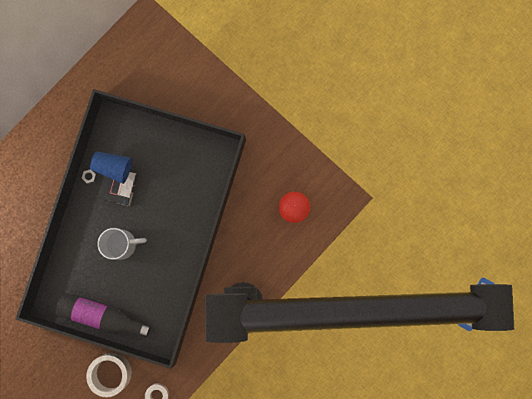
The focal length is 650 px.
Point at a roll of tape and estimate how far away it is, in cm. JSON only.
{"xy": [95, 381], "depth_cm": 160.2}
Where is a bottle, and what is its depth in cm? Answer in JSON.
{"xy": [98, 316], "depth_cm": 158.2}
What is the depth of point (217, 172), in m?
1.672
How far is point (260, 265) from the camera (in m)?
1.649
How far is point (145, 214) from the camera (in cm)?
166.5
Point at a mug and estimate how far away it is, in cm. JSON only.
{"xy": [117, 243], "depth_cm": 165.5}
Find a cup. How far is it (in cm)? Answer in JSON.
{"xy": [111, 165], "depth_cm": 158.3}
